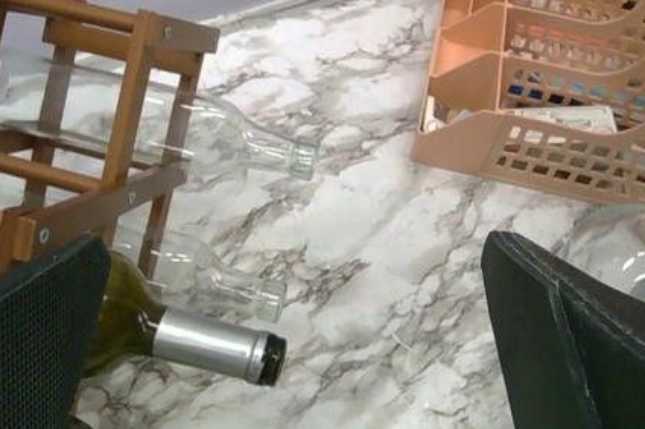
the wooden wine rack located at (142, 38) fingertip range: 28.3 cm
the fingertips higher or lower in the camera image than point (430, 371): higher
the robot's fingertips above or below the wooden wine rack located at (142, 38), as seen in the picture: below
